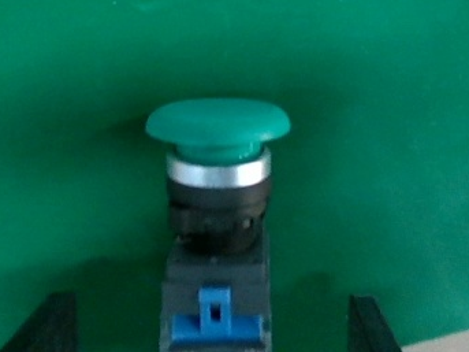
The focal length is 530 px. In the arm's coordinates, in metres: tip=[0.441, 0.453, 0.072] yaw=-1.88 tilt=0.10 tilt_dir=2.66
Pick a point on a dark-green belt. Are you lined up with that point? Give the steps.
Dark-green belt: at (427, 36)
Going straight down, the gripper lands at: (217, 312)
Gap right in the picture ~ 0.061 m
Gap up in the picture ~ 0.084 m
Picture right, in the arm's axes = (cos(yaw), sin(yaw)) = (cos(-1.88), sin(-1.88)) = (-0.304, -0.953)
Picture up, in the arm's axes = (-sin(yaw), cos(yaw)) = (0.953, -0.304)
Move = gap right * picture right + gap up * picture up = 0.061 * (-0.304, -0.953) + 0.084 * (0.953, -0.304) = (0.062, -0.084) m
Target = tip + move = (0.441, 0.453) + (0.062, -0.084) = (0.503, 0.369) m
Length of the move = sqrt(0.062**2 + (-0.084)**2) = 0.104 m
Lined up (within 0.02 m)? 0.104 >= 0.02, so no
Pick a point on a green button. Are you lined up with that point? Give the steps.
Green button: at (216, 200)
Going straight down, the gripper lands at: (217, 312)
Gap right in the picture ~ 0.002 m
Gap up in the picture ~ 0.045 m
Picture right, in the arm's axes = (cos(yaw), sin(yaw)) = (cos(-1.88), sin(-1.88)) = (-0.304, -0.953)
Picture up, in the arm's axes = (-sin(yaw), cos(yaw)) = (0.953, -0.304)
Move = gap right * picture right + gap up * picture up = 0.002 * (-0.304, -0.953) + 0.045 * (0.953, -0.304) = (0.042, -0.016) m
Target = tip + move = (0.441, 0.453) + (0.042, -0.016) = (0.483, 0.437) m
Length of the move = sqrt(0.042**2 + (-0.016)**2) = 0.045 m
Lined up (within 0.02 m)? 0.045 >= 0.02, so no
